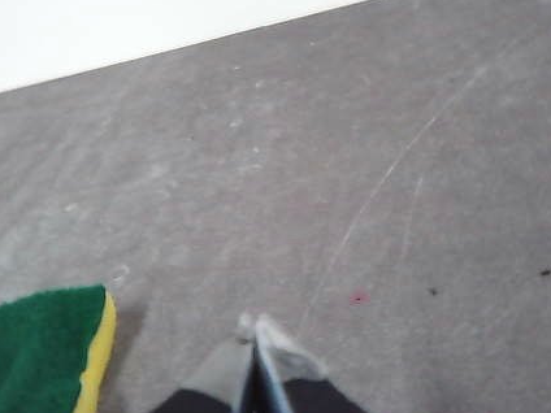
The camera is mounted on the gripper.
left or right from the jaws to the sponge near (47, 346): left
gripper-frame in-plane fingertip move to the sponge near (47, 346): left 10 centimetres; down 9 centimetres
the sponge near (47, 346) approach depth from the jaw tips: 13 centimetres
